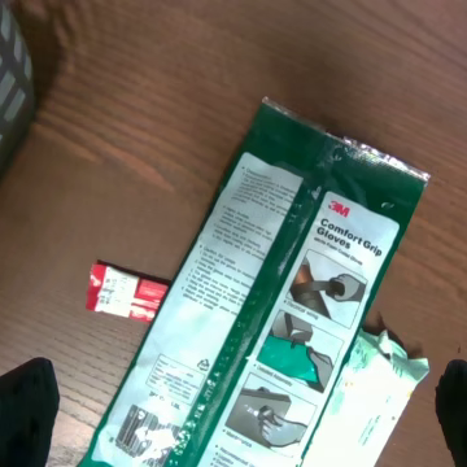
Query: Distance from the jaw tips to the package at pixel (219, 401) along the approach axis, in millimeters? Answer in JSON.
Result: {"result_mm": 133}
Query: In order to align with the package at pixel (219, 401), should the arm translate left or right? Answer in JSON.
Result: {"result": "left"}
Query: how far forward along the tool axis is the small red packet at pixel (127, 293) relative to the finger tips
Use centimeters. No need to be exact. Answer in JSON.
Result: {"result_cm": 19}
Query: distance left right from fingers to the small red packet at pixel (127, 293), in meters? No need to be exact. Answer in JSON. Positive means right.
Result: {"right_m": -0.09}
